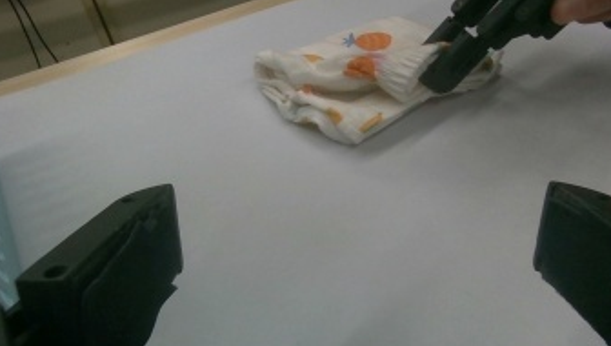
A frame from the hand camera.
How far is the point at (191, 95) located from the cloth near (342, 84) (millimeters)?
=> 128
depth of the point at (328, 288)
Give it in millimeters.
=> 173
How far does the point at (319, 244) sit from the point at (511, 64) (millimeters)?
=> 229
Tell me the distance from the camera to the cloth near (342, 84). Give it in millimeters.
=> 254
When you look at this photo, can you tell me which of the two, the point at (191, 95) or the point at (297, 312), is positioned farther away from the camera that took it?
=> point at (191, 95)
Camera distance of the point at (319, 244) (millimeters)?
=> 191
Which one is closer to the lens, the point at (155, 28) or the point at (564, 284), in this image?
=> point at (564, 284)
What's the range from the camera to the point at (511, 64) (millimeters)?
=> 306
